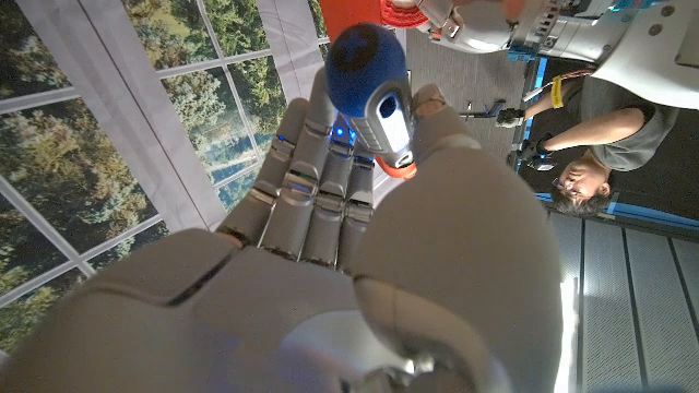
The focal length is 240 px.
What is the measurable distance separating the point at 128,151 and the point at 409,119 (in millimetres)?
479

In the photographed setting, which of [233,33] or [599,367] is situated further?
[599,367]

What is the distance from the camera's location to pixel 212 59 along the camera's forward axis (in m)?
0.454

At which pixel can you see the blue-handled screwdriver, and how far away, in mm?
[371, 99], 89 mm

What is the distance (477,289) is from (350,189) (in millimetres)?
86

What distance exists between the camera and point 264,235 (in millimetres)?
101

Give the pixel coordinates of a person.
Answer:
(612, 154)

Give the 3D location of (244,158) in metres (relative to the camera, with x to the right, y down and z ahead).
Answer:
(-0.243, -0.094, 0.538)

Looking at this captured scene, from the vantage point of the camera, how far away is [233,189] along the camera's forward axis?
0.534 metres

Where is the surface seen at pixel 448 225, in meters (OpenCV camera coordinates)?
(0.022, 0.004, 0.056)

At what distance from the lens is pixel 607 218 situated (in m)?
1.609

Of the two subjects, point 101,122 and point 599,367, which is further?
point 599,367

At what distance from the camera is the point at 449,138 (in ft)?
0.280

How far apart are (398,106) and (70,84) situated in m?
0.478

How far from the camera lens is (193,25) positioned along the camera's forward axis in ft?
1.382

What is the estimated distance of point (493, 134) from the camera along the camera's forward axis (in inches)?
71.69

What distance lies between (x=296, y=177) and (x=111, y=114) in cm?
43.4

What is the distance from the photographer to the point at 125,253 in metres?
0.413

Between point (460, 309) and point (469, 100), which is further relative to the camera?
point (469, 100)
